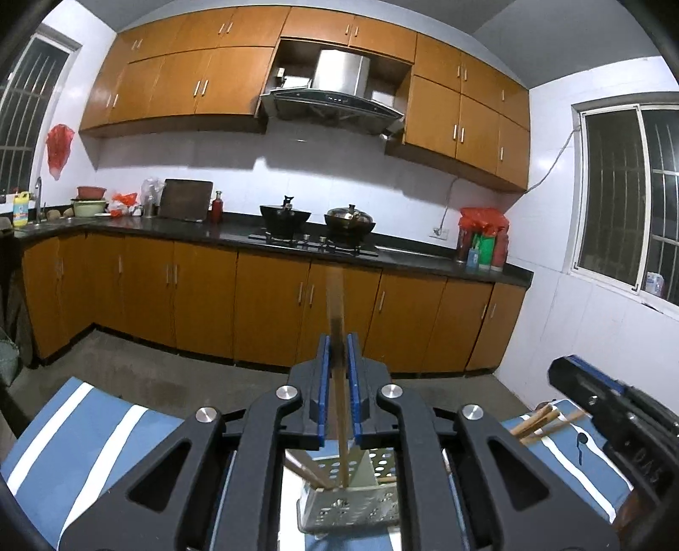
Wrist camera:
Where in the image do you see the dark counter, and how far from the camera (in m)?
(219, 235), 1.3 m
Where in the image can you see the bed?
Bed not visible.
